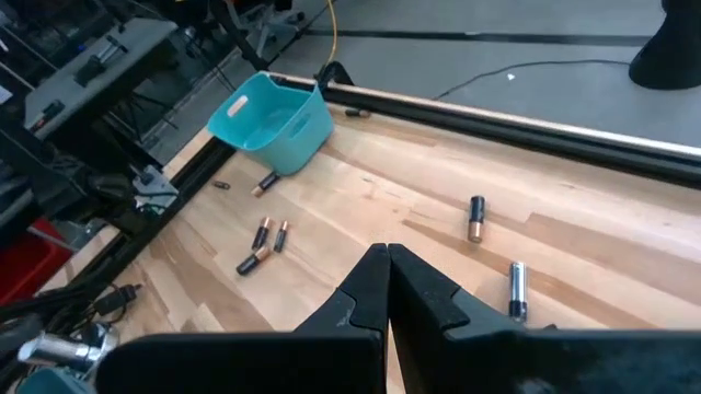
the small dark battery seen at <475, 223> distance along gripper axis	8.9 inches.
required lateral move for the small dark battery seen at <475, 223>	Right.
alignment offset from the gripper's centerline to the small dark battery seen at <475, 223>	Right by 4.1 inches, then down by 3.6 inches.
